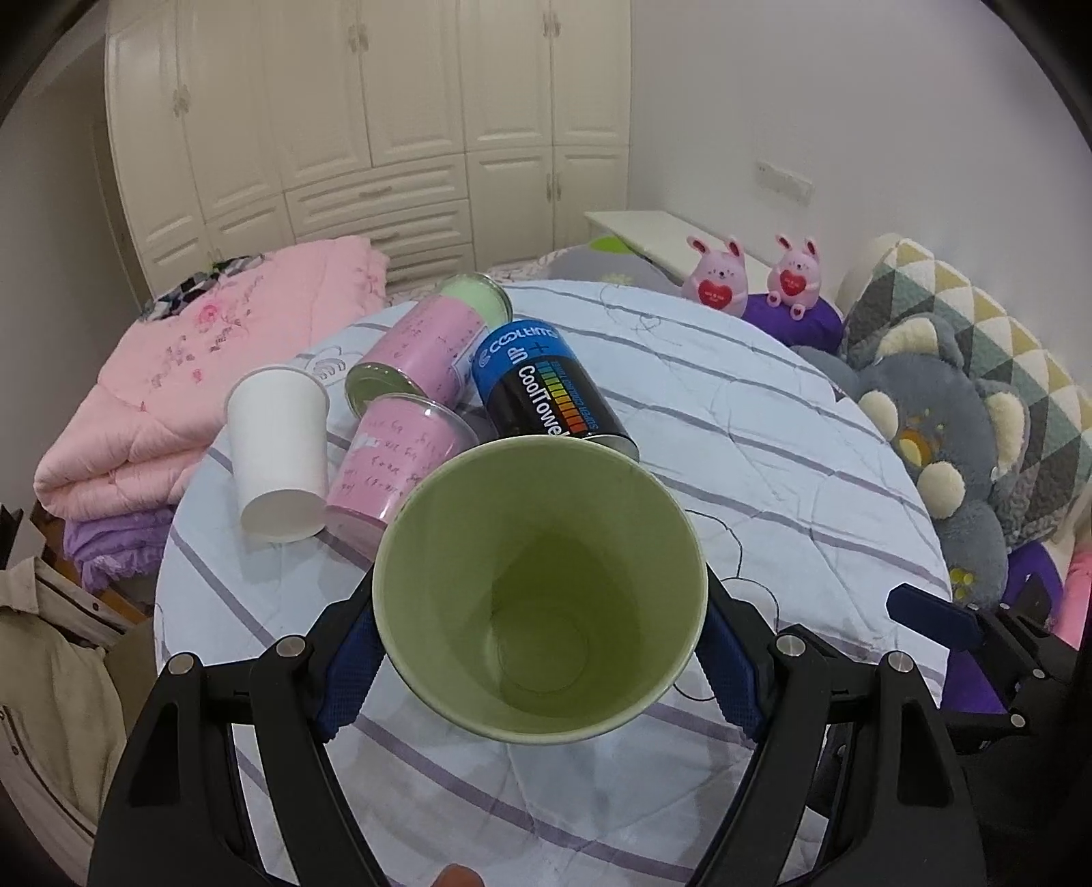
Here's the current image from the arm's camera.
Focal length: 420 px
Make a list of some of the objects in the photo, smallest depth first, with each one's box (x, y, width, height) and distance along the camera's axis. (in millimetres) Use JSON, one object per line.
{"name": "pink cylindrical container", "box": [326, 393, 152, 167], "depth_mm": 190}
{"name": "white paper cup", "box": [226, 366, 103, 176], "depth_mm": 198}
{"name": "black and blue can", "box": [472, 319, 167, 142], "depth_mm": 211}
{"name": "pink cylindrical container", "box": [345, 275, 167, 141], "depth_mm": 235}
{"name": "pink rabbit figurine", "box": [680, 237, 68, 80], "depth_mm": 586}
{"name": "pink rabbit figurine", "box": [767, 235, 54, 86], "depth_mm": 659}

